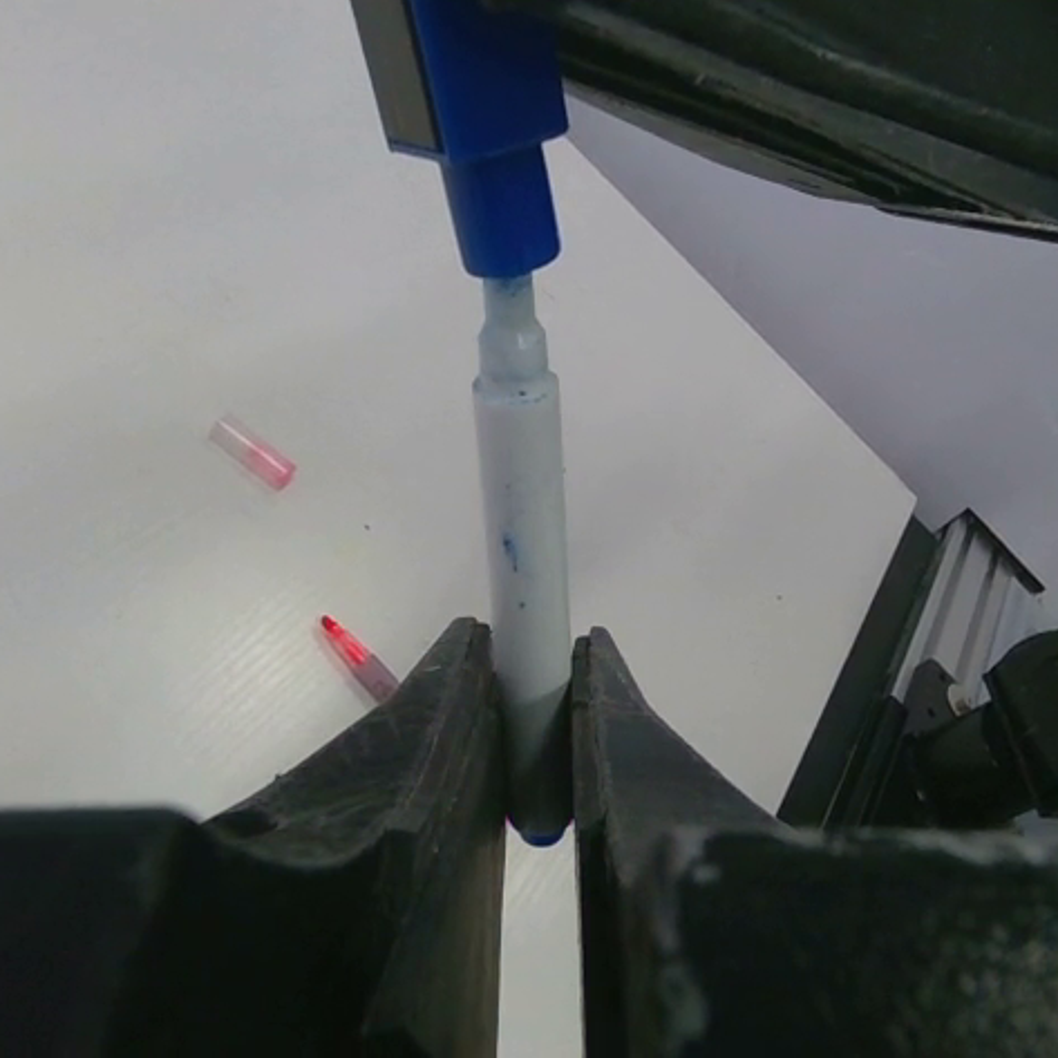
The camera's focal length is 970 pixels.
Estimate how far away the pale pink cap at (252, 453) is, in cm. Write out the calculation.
True span ≈ 4.2 cm
Endpoints: (214, 423), (289, 483)
Apparent span = √((289 - 214)² + (483 - 423)²) = 96 px
Depth = focal length × true span / apparent span = 970 × 4.2 / 96 = 42.4 cm
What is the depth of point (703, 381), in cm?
68.8
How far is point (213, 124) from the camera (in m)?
0.540
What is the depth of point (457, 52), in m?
0.078
